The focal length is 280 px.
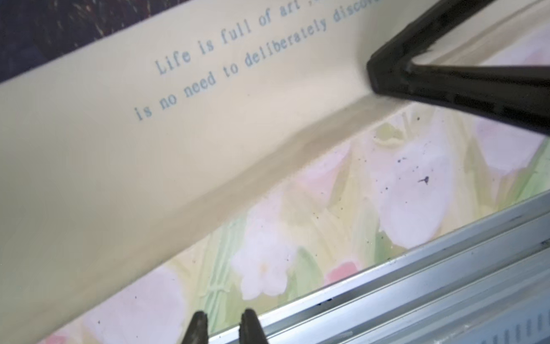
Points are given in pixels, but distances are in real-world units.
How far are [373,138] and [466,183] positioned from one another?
0.275ft

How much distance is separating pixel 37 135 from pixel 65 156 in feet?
0.04

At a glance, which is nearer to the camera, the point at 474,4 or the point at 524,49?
the point at 474,4

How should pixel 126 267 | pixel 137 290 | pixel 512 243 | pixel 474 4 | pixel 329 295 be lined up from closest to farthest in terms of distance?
1. pixel 474 4
2. pixel 126 267
3. pixel 137 290
4. pixel 329 295
5. pixel 512 243

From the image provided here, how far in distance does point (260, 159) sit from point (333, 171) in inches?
2.19

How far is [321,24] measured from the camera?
5.48 inches

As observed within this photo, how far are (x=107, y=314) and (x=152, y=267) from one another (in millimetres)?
48

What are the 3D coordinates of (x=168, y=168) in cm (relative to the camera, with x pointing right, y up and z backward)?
(-5.2, 0.2, -13.1)

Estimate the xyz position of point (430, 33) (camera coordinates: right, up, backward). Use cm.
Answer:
(5.7, 4.9, -11.8)

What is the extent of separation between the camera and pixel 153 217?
135 mm

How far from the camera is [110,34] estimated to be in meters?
0.11

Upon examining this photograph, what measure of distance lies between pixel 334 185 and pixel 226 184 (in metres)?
0.07

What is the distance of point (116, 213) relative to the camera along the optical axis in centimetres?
12.8

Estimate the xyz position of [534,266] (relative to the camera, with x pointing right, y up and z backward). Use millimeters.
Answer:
(202, -71, -269)

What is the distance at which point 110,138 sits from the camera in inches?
4.65

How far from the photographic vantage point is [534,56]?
21.7 cm

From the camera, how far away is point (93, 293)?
13.3cm

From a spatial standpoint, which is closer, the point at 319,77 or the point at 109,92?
the point at 109,92

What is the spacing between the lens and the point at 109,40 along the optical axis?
109 mm

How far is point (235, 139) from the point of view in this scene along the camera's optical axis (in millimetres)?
140

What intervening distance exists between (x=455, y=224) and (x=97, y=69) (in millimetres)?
248

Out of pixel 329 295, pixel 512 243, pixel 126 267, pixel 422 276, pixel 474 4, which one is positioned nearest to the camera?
pixel 474 4

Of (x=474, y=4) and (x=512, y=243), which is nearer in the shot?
(x=474, y=4)
